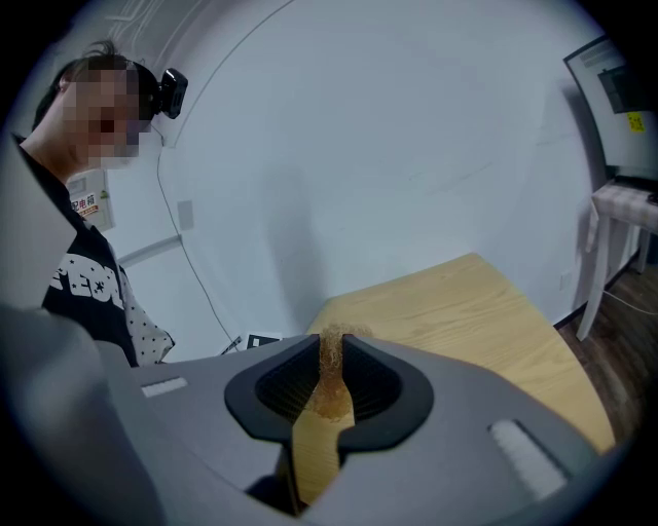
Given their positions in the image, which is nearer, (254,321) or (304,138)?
(304,138)

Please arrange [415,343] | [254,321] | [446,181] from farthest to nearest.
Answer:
[254,321]
[446,181]
[415,343]

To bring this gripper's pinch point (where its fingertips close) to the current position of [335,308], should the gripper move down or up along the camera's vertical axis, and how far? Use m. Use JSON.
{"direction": "down", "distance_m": 0.145}

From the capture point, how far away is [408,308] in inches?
15.23

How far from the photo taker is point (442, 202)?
16.34 inches

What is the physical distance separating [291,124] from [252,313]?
1.081 metres

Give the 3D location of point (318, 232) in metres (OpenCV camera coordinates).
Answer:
(-0.049, -0.097, 0.592)

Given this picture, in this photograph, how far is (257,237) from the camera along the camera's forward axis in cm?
69.6

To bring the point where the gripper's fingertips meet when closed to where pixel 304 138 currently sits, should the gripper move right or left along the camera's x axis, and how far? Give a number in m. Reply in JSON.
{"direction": "left", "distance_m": 0.085}

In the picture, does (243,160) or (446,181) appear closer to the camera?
(446,181)

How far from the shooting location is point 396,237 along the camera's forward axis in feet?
1.666

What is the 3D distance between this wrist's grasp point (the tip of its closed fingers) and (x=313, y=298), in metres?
0.637

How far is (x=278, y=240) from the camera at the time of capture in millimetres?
665

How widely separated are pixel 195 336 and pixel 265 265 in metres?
0.709

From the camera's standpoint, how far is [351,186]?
49.0 centimetres

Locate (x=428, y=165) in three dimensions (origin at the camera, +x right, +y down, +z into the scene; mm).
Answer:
(299, -282, 389)

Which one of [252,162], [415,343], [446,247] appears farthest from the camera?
[252,162]

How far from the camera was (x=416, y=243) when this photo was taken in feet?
1.613

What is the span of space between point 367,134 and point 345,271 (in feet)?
1.634

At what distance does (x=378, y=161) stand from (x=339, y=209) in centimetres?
20.4

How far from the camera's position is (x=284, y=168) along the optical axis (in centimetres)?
53.5

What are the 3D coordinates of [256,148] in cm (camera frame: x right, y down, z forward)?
(-31.0, -45.7, 53.1)

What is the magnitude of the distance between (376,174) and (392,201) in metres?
0.102

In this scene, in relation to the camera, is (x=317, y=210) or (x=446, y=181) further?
(x=317, y=210)

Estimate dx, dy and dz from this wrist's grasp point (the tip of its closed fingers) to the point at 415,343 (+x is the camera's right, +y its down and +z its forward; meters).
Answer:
(0.185, 0.128, 0.171)

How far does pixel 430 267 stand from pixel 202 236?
4.224ft

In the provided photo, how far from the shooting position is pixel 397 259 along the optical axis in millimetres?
534
